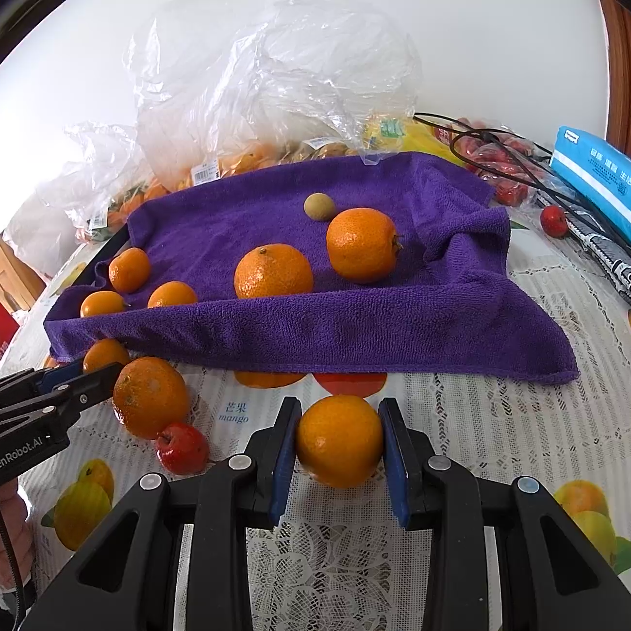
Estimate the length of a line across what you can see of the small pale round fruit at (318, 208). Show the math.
Real size ~ 2.4 cm
Edge pixels: (306, 214), (333, 201)
Apparent size = sqrt((333 - 306)**2 + (214 - 201)**2) = 30 px
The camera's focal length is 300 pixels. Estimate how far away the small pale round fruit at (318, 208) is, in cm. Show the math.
Depth = focal length * real size / apparent size = 300 * 2.4 / 30 = 24.0 cm
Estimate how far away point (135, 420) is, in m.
0.111
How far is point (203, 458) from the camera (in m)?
0.115
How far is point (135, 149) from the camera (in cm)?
22.7
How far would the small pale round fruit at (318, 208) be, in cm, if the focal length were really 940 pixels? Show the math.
Depth = focal length * real size / apparent size = 940 * 2.4 / 30 = 75.2 cm
